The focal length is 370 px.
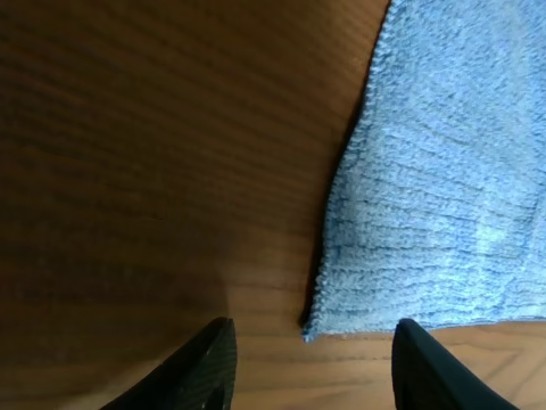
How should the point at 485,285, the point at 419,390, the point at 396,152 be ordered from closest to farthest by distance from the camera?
the point at 419,390
the point at 396,152
the point at 485,285

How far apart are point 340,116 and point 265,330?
0.069 metres

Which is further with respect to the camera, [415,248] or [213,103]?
[415,248]

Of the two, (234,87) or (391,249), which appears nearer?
(234,87)

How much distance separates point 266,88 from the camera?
9.4cm

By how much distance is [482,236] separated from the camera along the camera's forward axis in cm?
16.9

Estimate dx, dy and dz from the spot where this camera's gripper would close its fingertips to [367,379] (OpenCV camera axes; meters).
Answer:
(0.032, 0.041, 0.059)

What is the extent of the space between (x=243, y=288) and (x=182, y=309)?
18 millimetres

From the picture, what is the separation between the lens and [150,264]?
0.295 ft

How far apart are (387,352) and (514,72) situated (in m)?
0.134

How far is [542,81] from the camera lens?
16.4 centimetres

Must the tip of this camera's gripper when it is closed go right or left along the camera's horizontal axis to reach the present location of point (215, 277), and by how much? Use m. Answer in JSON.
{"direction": "left", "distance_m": 0.024}

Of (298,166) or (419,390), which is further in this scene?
(298,166)

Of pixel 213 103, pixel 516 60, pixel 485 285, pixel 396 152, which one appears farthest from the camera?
pixel 485 285

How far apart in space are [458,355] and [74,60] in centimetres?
22.0

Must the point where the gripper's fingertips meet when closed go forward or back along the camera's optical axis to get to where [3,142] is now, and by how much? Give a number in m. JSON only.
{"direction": "back", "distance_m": 0.025}

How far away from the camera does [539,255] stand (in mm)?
213

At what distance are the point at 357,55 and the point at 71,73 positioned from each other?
74 millimetres

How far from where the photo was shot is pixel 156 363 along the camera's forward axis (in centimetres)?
9.7

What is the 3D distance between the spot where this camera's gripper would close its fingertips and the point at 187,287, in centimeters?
3.3

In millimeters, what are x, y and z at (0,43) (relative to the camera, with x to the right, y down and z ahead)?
(-45, -27, 67)

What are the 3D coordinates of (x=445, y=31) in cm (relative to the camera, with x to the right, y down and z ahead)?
(5.9, -6.0, 12.1)

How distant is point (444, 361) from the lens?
6.6cm

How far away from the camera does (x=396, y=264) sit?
0.135m

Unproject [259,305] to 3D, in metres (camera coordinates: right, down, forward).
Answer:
(-0.004, 0.030, 0.111)

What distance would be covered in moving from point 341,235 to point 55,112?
8.2cm

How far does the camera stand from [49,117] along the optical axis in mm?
73
